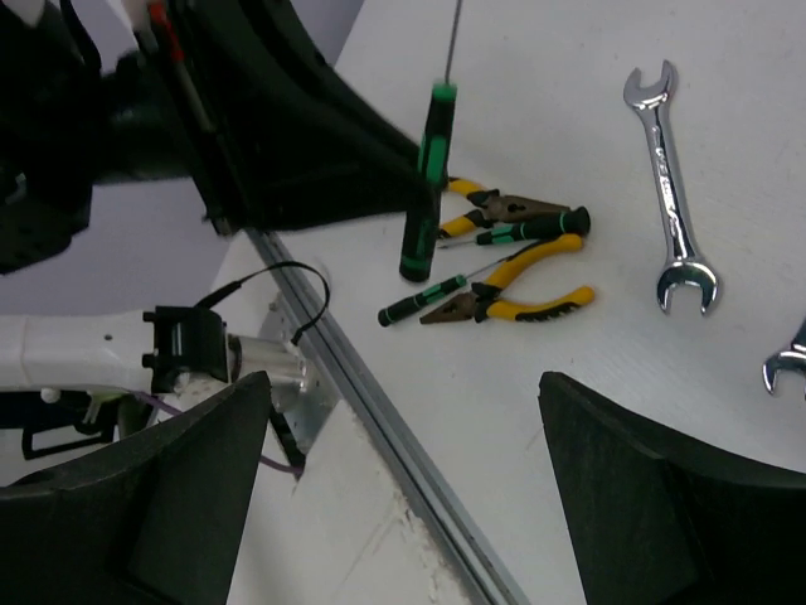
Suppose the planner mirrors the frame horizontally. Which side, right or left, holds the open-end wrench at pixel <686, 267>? Left
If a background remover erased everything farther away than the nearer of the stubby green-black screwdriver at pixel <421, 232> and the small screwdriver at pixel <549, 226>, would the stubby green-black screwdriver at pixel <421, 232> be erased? No
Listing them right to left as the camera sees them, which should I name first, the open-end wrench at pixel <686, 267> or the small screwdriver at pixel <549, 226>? The open-end wrench
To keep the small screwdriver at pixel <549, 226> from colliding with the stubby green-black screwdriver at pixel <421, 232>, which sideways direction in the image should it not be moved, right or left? Left
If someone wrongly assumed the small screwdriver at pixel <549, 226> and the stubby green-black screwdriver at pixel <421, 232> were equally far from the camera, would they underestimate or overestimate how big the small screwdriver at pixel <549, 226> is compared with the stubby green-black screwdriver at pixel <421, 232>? Underestimate
